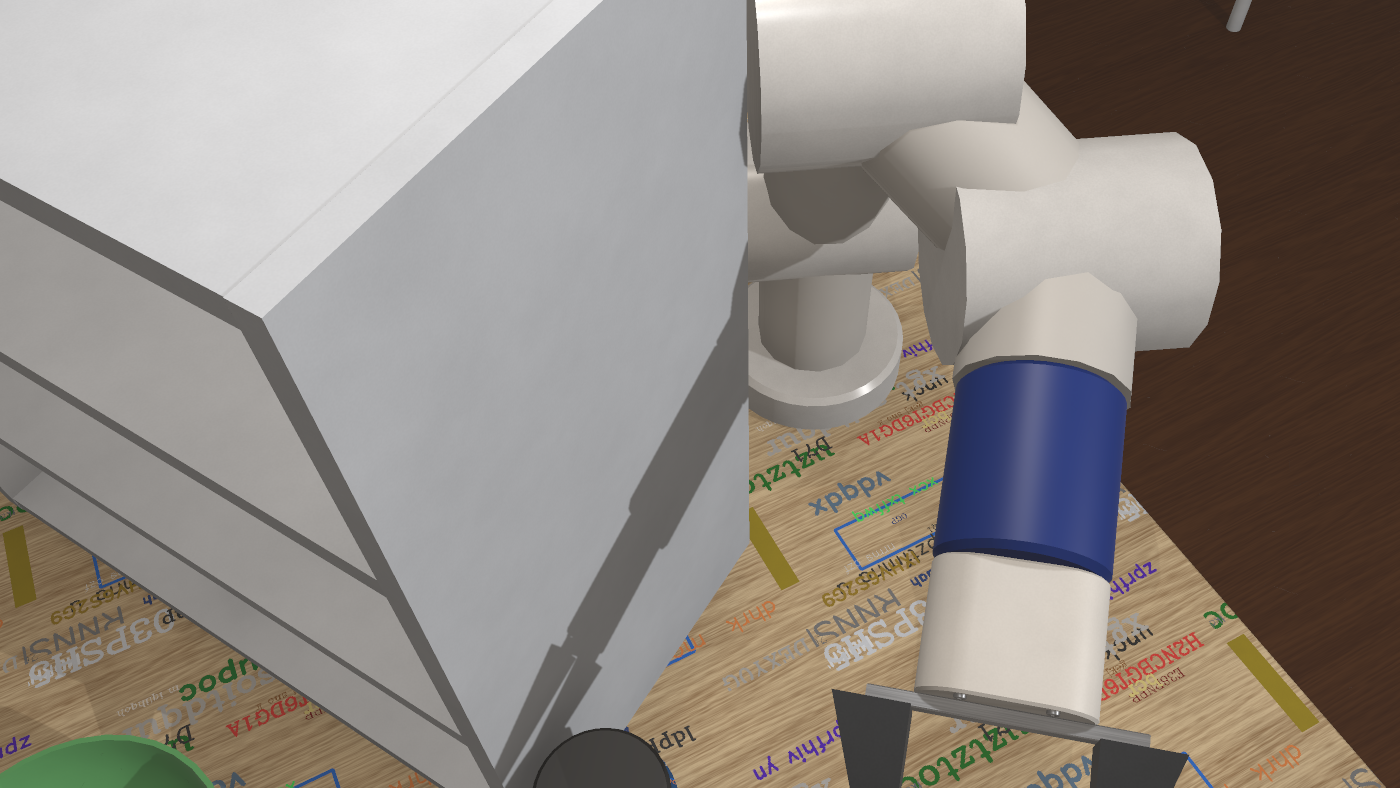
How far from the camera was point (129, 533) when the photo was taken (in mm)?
771

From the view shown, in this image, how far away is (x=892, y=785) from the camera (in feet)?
1.454

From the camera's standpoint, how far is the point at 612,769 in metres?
0.556

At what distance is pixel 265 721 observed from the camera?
70.5cm

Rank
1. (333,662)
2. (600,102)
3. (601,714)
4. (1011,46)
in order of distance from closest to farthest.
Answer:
1. (600,102)
2. (1011,46)
3. (601,714)
4. (333,662)

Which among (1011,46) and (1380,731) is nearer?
(1011,46)

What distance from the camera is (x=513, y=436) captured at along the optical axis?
16.59 inches

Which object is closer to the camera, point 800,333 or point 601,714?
point 601,714

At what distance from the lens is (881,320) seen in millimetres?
827

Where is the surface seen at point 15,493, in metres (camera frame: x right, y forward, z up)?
(-0.459, 0.791, -0.067)

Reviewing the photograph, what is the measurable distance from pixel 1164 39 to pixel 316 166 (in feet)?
7.795

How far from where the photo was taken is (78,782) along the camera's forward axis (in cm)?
65.2

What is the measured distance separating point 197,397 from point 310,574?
0.149 metres

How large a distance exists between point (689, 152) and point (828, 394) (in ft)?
1.196

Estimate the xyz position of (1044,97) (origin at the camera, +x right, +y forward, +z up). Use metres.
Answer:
(0.661, 2.266, 0.569)

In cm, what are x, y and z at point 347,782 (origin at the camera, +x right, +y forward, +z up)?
(-20.3, 68.1, -22.4)

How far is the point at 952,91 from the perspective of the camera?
0.470 meters

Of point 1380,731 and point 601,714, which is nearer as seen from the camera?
point 601,714

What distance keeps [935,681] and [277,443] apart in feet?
0.867

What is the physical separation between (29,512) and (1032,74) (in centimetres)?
200.0

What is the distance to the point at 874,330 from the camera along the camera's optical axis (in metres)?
0.822

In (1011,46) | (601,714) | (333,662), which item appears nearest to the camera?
(1011,46)

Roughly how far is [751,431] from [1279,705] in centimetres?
36.4
